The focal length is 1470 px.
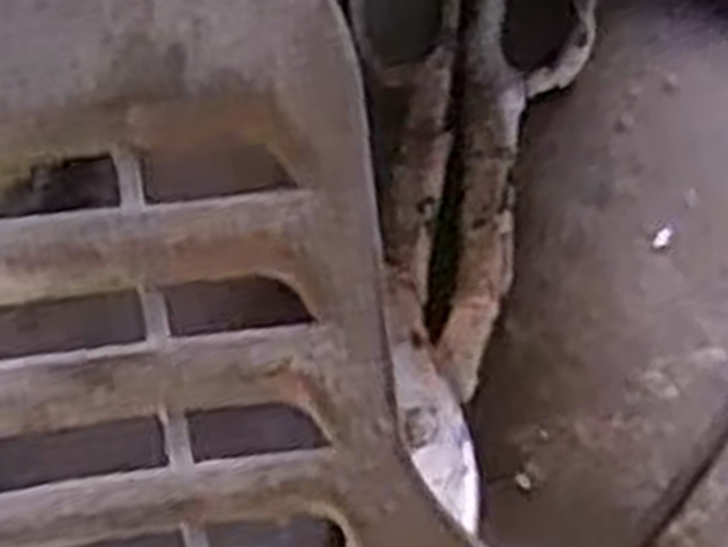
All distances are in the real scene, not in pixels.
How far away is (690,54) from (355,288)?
295 millimetres

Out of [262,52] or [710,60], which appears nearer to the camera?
[262,52]

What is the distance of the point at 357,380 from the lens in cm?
30.2

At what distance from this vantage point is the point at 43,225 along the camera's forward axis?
0.942 ft

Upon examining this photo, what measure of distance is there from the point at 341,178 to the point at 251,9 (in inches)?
1.46

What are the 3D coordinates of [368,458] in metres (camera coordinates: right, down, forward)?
(0.001, 0.038, 0.311)

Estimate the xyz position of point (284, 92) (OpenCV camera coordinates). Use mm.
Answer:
(-15, -34, 276)

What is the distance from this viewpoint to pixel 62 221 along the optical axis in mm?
286

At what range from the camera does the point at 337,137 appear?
28.0 centimetres

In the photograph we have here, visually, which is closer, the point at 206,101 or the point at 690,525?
the point at 206,101

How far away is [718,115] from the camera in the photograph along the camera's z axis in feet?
1.76

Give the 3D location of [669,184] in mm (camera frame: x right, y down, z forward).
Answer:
(111, -32, 528)

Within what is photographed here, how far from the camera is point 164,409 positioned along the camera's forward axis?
31.4 cm

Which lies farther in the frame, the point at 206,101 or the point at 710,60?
the point at 710,60

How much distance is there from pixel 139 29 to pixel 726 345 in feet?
0.97

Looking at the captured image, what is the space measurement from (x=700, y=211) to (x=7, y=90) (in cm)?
31.0

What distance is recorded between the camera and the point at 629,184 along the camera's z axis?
0.53 meters

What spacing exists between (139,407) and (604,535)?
0.22m

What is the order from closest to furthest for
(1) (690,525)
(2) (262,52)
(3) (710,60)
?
(2) (262,52), (1) (690,525), (3) (710,60)

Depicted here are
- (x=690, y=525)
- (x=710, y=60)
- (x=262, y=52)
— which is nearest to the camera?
(x=262, y=52)

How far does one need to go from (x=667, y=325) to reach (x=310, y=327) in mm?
239

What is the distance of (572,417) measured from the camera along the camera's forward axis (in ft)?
1.64

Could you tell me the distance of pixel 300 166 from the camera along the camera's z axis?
0.29 metres
